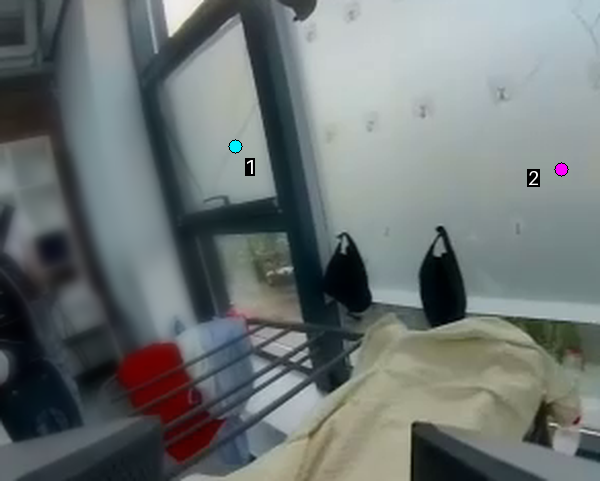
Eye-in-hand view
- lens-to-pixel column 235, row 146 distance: 120.4 centimeters
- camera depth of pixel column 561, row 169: 55.8 centimeters
